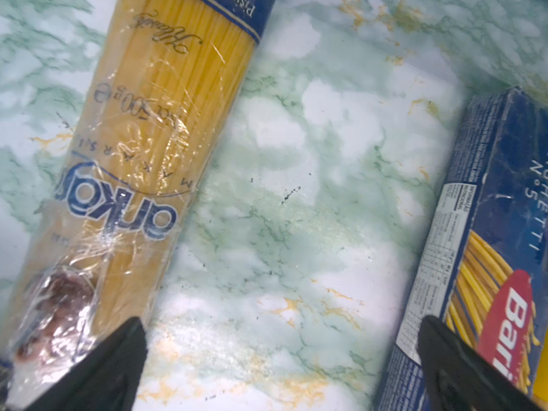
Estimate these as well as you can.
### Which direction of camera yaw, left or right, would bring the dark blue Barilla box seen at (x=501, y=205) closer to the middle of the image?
Right

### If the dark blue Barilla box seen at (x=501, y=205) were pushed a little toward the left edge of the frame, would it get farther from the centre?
No

